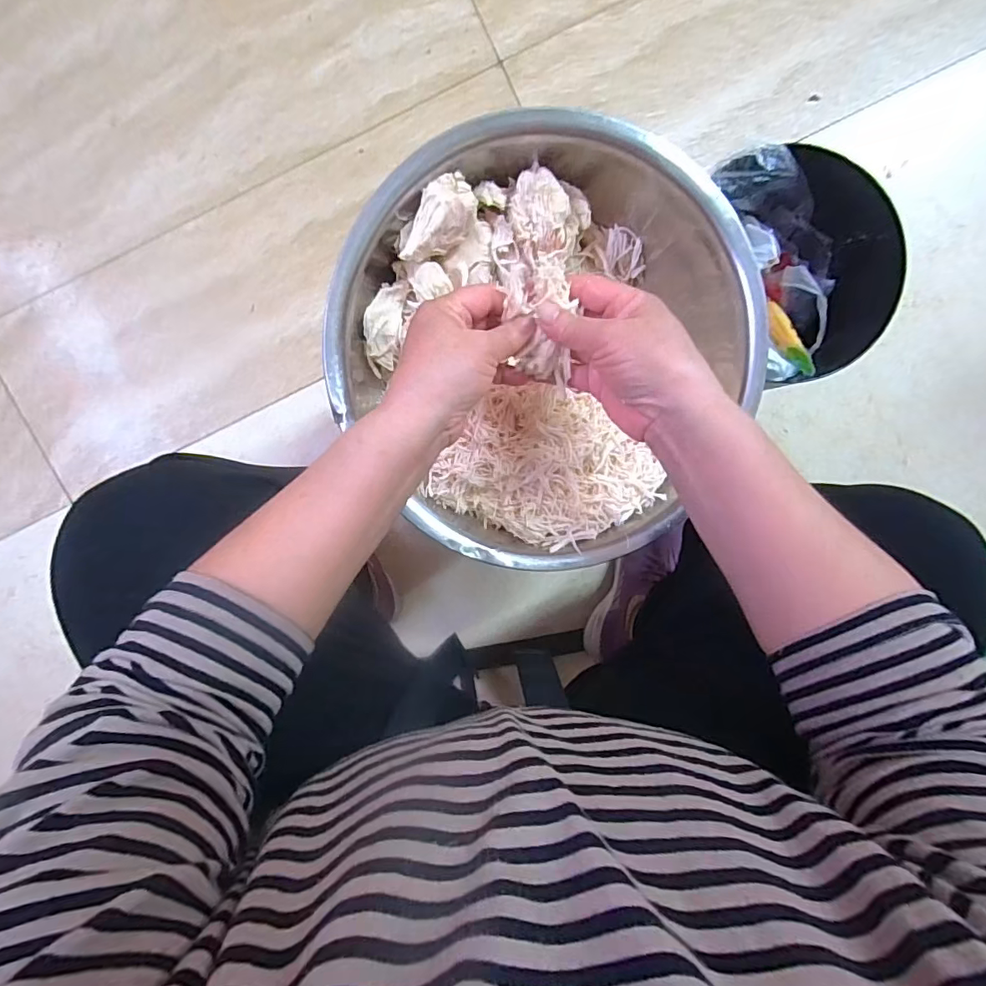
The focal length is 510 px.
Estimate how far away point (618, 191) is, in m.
0.374
